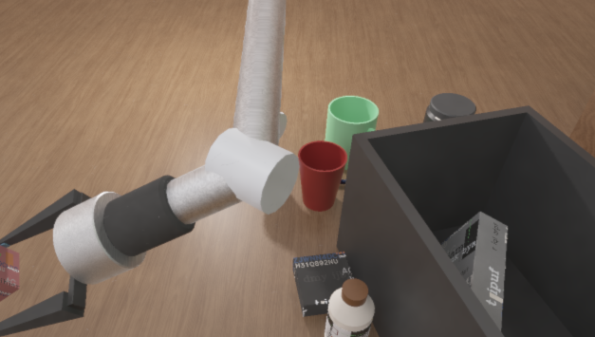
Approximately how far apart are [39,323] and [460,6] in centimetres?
149.0

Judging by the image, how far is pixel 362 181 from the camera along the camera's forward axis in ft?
1.885

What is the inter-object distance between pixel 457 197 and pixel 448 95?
19.9 centimetres

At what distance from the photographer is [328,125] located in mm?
831

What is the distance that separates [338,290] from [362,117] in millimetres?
411

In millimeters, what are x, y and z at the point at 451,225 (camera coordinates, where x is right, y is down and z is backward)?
(249, 93, -754)

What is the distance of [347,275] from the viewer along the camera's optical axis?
0.647 m

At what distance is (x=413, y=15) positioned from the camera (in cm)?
142.4

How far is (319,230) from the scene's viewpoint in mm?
746

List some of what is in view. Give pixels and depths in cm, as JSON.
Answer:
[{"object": "bottle", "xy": [349, 319], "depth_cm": 53.3}, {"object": "cup", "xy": [317, 180], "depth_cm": 72.0}]

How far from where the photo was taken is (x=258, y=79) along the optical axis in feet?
1.305

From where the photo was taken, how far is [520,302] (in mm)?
657

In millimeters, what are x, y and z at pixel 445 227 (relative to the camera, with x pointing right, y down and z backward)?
(240, 96, -753)

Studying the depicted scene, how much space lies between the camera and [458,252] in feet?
1.980

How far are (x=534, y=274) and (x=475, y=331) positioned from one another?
0.337 m
